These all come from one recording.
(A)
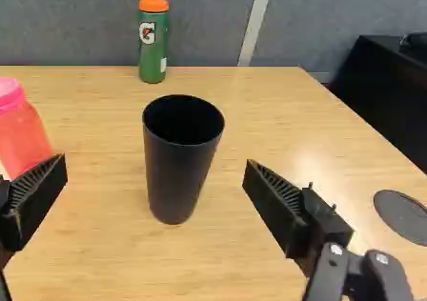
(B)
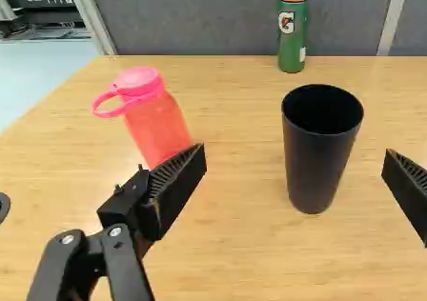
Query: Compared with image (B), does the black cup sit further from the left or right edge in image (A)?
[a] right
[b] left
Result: a
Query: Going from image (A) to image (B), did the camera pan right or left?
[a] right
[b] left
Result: b
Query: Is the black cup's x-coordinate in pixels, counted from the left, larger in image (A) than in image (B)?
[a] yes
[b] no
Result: b
